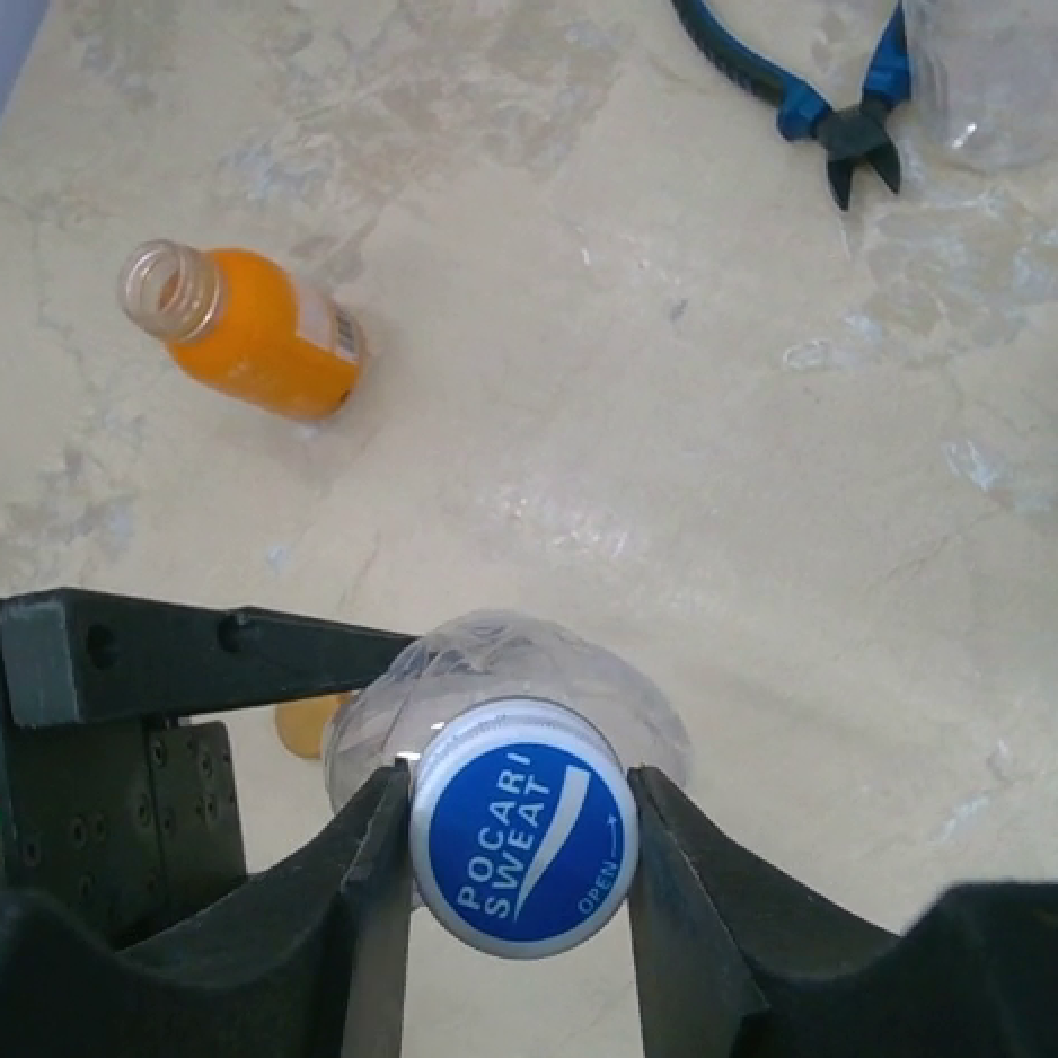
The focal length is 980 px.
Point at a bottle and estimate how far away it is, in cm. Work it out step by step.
Position in the image: (258, 337)
Opposite edges: (124, 265), (354, 380)
Apparent span = √((354 - 124)² + (380 - 265)²) = 257 px
Physical span ≈ 11.5 cm
Distance = focal length · physical span / apparent span = 980 · 11.5 / 257 = 43.9 cm
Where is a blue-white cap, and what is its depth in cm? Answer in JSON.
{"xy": [524, 829], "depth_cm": 12.0}
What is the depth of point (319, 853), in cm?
10.1
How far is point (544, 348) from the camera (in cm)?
45.5
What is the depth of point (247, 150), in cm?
53.7
